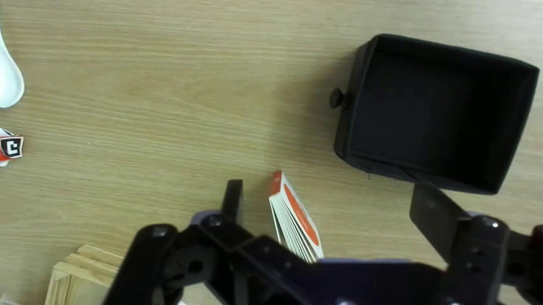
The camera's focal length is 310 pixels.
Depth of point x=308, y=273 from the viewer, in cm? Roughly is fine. 8 centimeters
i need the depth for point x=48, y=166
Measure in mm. 417 millimeters
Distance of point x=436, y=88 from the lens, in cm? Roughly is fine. 37 centimeters
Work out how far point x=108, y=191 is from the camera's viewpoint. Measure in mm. 418 millimeters
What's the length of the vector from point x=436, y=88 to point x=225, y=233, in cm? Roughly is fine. 35 centimeters
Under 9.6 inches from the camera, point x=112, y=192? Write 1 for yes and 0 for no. 0
